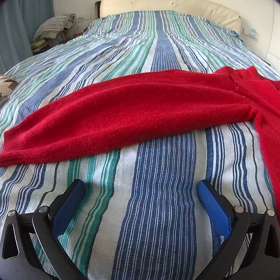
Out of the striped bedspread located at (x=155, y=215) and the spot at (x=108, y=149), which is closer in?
Pretty sure it's the striped bedspread located at (x=155, y=215).
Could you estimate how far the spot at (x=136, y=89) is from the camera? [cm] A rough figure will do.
Depth: 13cm.
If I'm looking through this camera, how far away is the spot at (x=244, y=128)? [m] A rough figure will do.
It's about 0.12m away.
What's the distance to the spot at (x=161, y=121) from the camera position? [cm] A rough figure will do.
The depth is 11cm.
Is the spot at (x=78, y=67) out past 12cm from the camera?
yes
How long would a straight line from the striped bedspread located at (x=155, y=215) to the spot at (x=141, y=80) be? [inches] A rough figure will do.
Estimated: 6in.
